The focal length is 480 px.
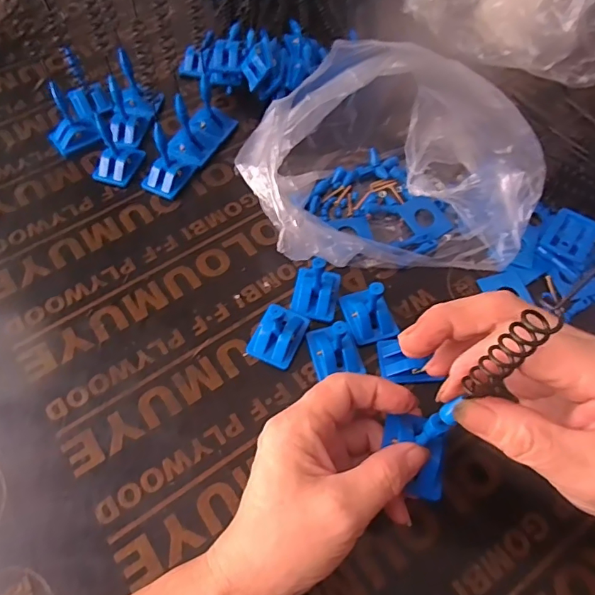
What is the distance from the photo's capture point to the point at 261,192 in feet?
1.027

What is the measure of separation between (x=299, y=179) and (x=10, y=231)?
0.253 metres

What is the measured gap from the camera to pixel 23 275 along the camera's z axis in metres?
0.382

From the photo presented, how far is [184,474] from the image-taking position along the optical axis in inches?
12.01

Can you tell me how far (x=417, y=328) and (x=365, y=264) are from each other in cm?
17.1

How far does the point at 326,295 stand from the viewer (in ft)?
1.197

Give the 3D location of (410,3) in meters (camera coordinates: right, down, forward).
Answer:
(0.118, -0.309, 0.529)

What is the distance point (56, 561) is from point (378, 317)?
0.265 meters

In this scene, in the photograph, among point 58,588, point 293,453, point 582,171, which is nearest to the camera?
point 293,453

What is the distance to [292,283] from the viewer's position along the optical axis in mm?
381

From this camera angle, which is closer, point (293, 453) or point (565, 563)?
point (293, 453)

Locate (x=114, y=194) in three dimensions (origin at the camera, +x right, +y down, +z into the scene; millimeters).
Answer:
(-166, -93, 432)

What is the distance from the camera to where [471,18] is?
20.60 inches

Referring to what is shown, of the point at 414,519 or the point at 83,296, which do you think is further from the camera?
the point at 83,296

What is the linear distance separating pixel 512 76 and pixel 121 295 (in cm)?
45.7

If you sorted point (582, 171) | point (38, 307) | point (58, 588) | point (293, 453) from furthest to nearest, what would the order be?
point (582, 171) > point (38, 307) > point (58, 588) > point (293, 453)

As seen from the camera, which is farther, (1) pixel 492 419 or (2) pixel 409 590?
(2) pixel 409 590

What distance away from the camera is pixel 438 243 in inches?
15.84

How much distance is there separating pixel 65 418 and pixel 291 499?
7.41 inches

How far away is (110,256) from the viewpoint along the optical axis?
15.49 inches

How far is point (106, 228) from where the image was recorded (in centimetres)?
40.9

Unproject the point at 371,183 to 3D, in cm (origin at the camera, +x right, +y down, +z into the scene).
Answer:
(6.6, -10.2, 44.0)

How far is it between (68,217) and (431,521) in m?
0.373
